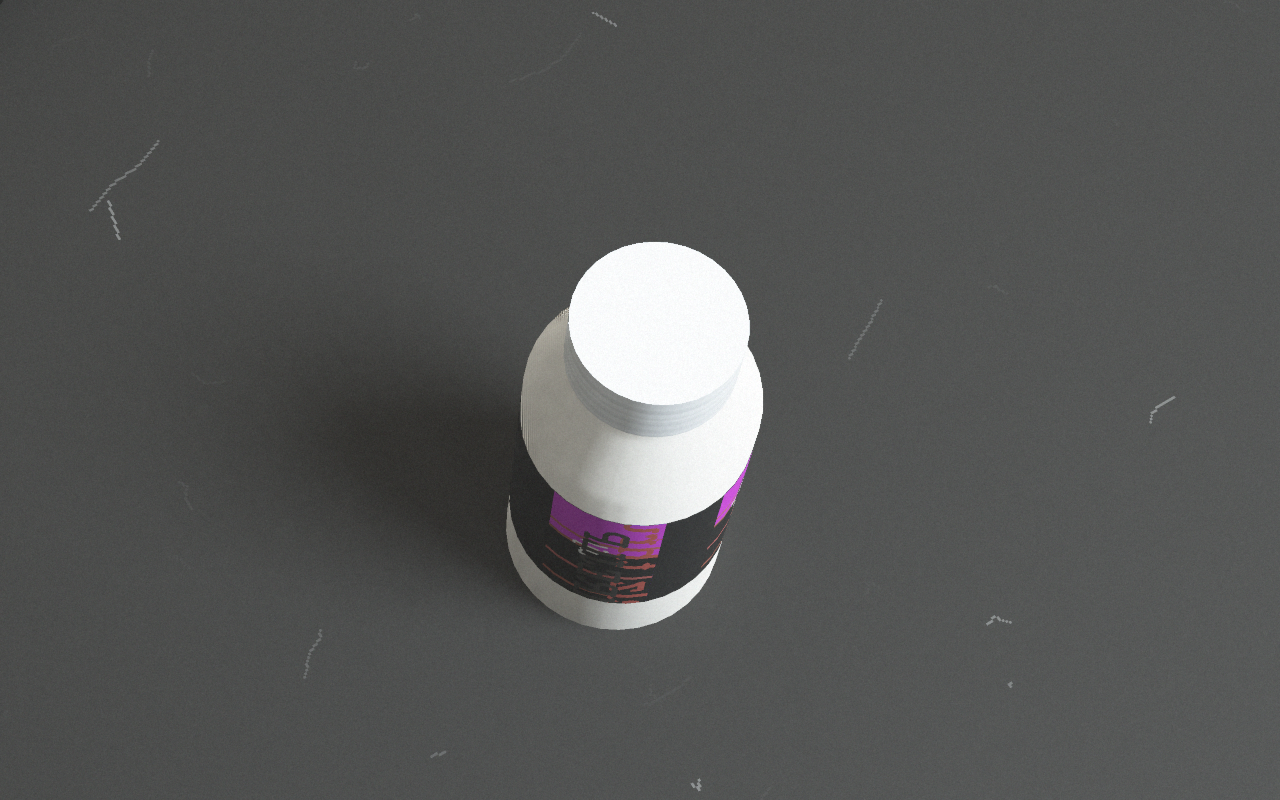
Input: Of the two, pixel 704,318 and pixel 238,335, which is closest to the camera?
Output: pixel 704,318
Input: At what distance from the camera does pixel 563,488 appear in centimeters? Write numbers in words.
Output: forty-four centimetres
Input: which of pixel 739,532 and pixel 589,336 does the camera see from farther away
Output: pixel 739,532
Input: In this image, is the bottle seen at 633,437 over 74 centimetres away from the camera?
Output: nope
Input: Between pixel 1159,645 and pixel 583,353, which is further from where the shot was taken?
Output: pixel 1159,645
Input: Not the pixel distance, the real one: how far is pixel 1159,645 from the bottle seen at 633,437 in centimeters? Write numbers in words.
Output: fourteen centimetres
Input: Checking: how far is pixel 238,335 from pixel 589,336 in centimeters? Write numbers in words.
Output: twelve centimetres
